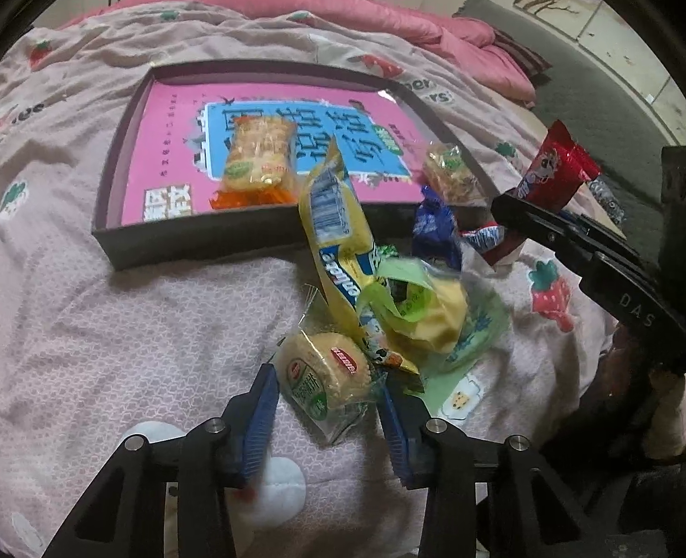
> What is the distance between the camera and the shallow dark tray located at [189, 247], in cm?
12.6 cm.
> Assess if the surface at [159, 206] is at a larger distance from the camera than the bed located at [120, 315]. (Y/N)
Y.
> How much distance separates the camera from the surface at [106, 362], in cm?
9.1 cm.
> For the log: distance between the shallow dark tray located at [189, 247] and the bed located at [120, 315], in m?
0.050 m.
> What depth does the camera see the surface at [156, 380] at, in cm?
9.8 cm.
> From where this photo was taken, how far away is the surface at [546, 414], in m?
0.157 m.
